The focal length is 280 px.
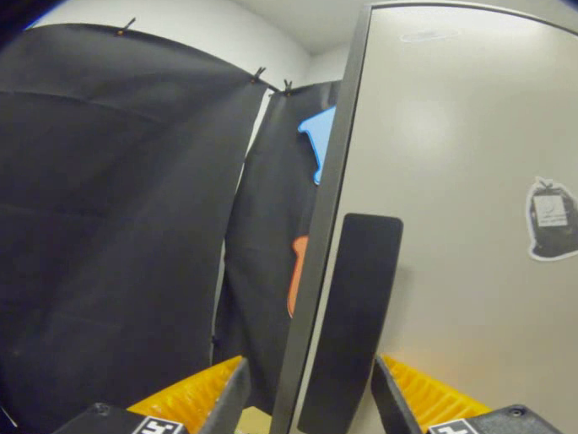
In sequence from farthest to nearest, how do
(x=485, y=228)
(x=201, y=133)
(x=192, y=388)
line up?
(x=201, y=133) > (x=485, y=228) > (x=192, y=388)

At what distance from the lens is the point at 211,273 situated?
0.75 m

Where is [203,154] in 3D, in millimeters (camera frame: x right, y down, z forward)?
(-233, -201, 701)

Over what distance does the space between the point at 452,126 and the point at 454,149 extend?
20mm

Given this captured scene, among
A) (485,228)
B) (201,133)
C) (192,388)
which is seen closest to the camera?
(192,388)

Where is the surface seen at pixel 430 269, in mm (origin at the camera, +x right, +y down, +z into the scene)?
(75, 30, 126)

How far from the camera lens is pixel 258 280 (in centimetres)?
74.0

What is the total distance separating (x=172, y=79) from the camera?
1.968 feet

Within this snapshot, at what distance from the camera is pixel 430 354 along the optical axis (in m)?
0.11

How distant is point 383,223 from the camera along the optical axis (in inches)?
4.59

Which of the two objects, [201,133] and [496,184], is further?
[201,133]

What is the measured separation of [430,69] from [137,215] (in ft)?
2.07

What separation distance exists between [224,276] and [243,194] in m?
0.29

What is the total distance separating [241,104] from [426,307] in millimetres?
826

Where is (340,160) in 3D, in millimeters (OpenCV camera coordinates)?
(34, -44, 176)

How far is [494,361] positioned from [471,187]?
0.352ft

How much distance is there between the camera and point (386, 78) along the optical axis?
0.573ft

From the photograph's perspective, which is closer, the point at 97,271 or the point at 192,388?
the point at 192,388

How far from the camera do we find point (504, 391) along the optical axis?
7.6 cm

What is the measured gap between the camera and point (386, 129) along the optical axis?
0.16 meters

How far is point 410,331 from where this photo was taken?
0.12 m

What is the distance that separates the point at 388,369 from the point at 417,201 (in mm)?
103
